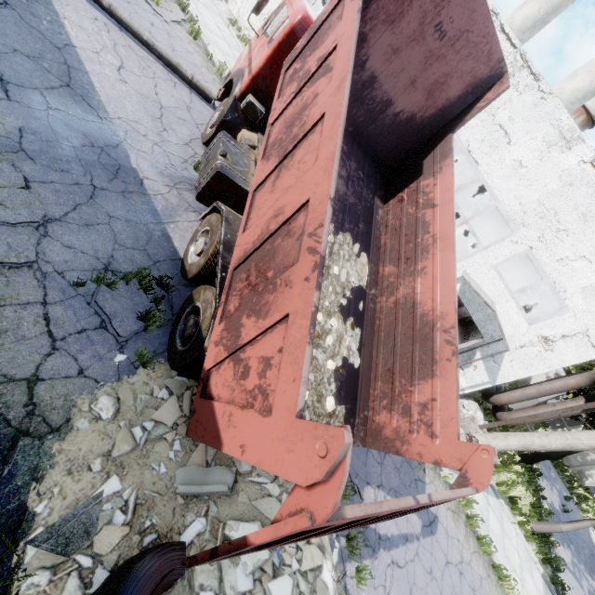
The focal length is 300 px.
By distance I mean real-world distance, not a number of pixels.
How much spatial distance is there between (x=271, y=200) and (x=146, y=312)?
2473 millimetres

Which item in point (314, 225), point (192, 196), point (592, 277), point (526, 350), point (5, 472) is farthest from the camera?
point (526, 350)

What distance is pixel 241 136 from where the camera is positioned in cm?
675

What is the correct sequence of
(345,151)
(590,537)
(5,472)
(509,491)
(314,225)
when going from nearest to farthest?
(314,225)
(5,472)
(345,151)
(509,491)
(590,537)

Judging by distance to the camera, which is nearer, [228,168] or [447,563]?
[228,168]

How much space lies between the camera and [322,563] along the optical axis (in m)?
3.85

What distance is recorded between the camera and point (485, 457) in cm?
358

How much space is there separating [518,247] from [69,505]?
46.0ft

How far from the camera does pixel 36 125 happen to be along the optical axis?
470 cm

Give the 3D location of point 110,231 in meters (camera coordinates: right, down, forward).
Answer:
(-3.02, -1.07, 4.79)

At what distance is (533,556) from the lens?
37.1ft

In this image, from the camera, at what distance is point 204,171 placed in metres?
5.68

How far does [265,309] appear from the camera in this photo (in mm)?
2678

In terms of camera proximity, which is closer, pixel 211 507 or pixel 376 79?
pixel 211 507

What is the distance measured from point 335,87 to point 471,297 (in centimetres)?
1160

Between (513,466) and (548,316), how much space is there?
9.02 metres

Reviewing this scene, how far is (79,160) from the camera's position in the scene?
16.3 ft

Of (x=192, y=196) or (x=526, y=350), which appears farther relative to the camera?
(x=526, y=350)

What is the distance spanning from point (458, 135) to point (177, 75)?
400 inches

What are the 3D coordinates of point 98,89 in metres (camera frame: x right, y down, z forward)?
(-4.04, -4.21, 6.02)

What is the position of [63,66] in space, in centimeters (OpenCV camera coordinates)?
(-444, -439, 565)

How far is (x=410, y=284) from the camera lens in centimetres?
517

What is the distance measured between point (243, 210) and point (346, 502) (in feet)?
19.8
